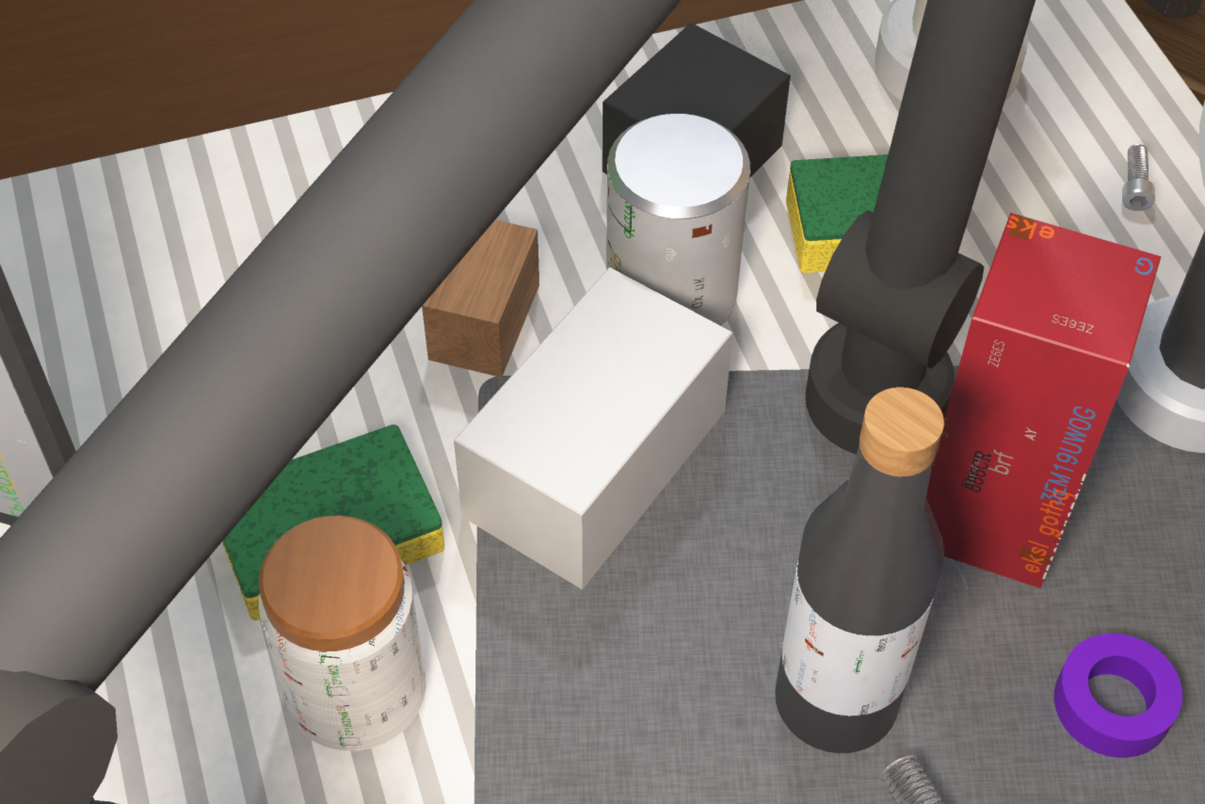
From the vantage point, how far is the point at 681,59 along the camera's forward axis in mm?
1050

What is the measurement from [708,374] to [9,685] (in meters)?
0.52

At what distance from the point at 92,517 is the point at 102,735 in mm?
59

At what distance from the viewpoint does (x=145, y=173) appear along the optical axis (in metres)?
1.08

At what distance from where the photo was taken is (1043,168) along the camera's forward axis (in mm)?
1082

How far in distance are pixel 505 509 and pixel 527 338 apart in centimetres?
13.9

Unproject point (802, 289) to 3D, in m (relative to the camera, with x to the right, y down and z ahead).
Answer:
(0.113, -0.064, 1.026)

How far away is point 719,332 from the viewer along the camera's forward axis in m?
0.92

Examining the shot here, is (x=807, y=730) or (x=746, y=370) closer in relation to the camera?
(x=807, y=730)

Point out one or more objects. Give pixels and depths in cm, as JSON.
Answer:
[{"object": "bottle", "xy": [864, 583], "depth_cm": 74.0}, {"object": "bolt", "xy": [1138, 181], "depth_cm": 105.2}]

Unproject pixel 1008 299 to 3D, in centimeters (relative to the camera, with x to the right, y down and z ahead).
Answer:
(17.5, -4.4, 78.1)

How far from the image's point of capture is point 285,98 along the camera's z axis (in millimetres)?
2289

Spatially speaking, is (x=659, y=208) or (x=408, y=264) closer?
(x=408, y=264)

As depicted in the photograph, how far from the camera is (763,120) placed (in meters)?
1.05

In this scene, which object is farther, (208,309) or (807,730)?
(807,730)

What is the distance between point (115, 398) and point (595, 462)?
0.28 metres

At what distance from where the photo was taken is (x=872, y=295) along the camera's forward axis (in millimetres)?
877

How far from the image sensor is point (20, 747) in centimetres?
43.7
